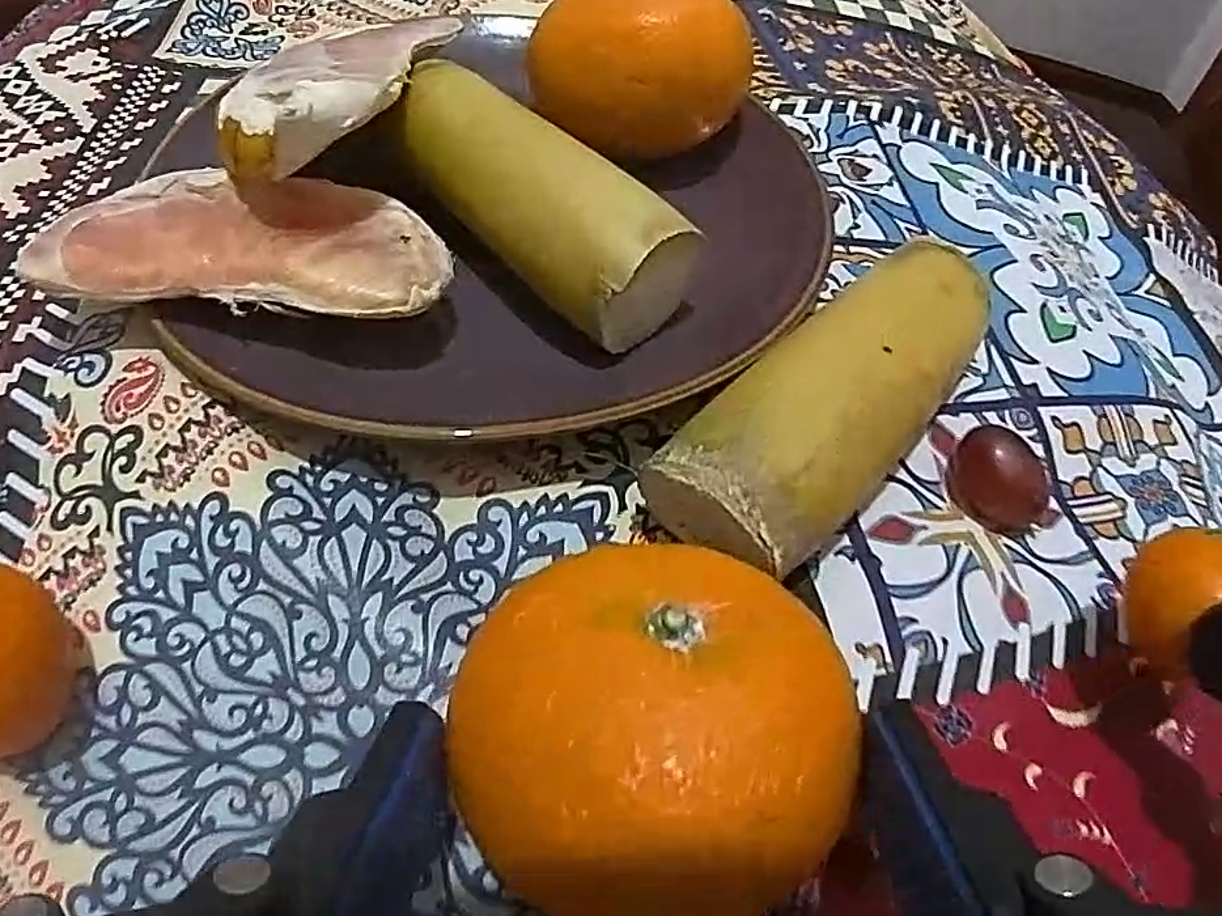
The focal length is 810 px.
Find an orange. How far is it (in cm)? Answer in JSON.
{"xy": [654, 728], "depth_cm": 9.8}
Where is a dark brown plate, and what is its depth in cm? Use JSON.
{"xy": [479, 367], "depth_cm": 17.6}
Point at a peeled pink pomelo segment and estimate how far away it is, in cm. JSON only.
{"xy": [298, 244], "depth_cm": 16.1}
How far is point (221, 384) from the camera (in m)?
0.15
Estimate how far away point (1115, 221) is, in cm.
30.1
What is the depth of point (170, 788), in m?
0.12
